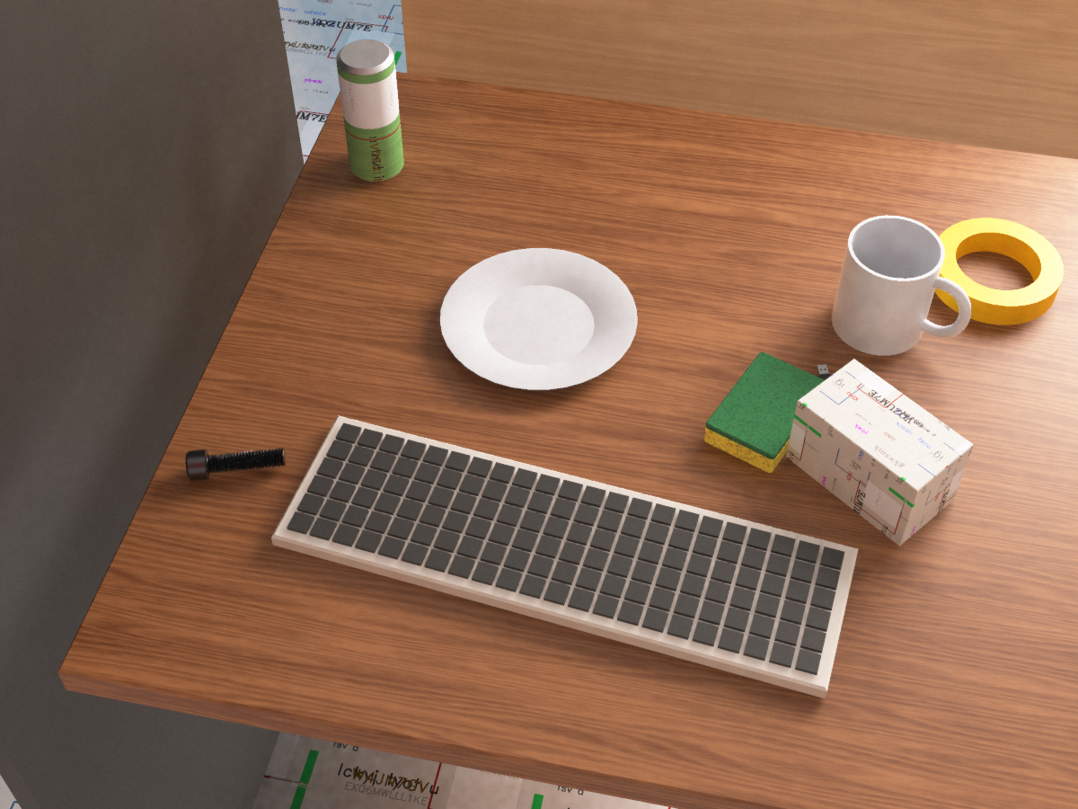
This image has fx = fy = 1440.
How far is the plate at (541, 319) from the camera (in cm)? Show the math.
Actual size ≈ 17.2 cm
Opposite edges: (440, 319), (636, 319)
Apparent size = 636 - 440 = 196 px
Depth = focal length × actual size / apparent size = 1440 × 17.2 / 196 = 126.4 cm
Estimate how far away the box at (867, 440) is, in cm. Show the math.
Actual size ≈ 14.2 cm
Opposite edges: (807, 393), (948, 504)
Apparent size = √((948 - 807)² + (504 - 393)²) = 179 px
Depth = focal length × actual size / apparent size = 1440 × 14.2 / 179 = 114.2 cm
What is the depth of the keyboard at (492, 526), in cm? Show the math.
Actual size ≈ 43.2 cm
Opposite edges: (305, 474), (841, 623)
Apparent size = √((841 - 305)² + (623 - 474)²) = 556 px
Depth = focal length × actual size / apparent size = 1440 × 43.2 / 556 = 111.9 cm
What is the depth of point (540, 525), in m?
1.113
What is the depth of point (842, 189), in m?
1.396
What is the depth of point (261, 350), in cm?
125.7
